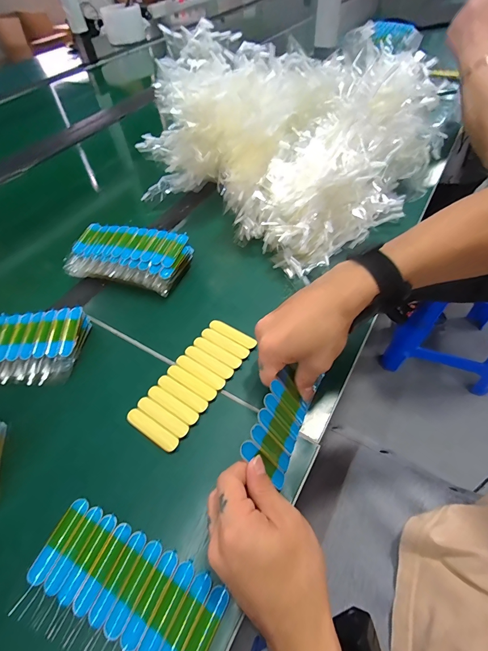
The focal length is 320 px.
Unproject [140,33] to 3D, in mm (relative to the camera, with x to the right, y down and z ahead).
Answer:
(-467, -1313, 1426)

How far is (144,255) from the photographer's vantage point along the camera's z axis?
41.8 cm

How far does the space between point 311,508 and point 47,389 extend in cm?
44.1

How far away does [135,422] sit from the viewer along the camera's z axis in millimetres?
324

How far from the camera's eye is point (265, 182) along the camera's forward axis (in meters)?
0.421

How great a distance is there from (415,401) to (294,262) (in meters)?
0.953

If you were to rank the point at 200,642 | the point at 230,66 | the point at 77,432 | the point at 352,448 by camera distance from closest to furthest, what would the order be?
the point at 200,642 → the point at 77,432 → the point at 230,66 → the point at 352,448

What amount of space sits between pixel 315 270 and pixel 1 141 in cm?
198.9

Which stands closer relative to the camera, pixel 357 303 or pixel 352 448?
pixel 357 303

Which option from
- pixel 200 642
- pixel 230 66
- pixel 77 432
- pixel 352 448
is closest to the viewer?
pixel 200 642

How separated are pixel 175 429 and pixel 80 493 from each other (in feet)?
0.324

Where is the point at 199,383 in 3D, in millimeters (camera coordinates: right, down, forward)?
(-49, 63, 346)

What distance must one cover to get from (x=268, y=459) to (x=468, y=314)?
4.507 ft

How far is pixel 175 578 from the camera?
0.250m

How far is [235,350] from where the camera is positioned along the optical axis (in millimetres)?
368

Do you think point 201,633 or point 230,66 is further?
point 230,66

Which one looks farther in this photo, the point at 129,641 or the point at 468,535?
the point at 468,535

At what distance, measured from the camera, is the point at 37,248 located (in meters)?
1.762

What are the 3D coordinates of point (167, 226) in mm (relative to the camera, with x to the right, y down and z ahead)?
(-129, -166, 535)

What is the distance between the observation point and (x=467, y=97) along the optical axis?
54.1 cm

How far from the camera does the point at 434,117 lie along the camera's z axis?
2.542 feet

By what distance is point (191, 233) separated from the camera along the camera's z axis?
1.665ft
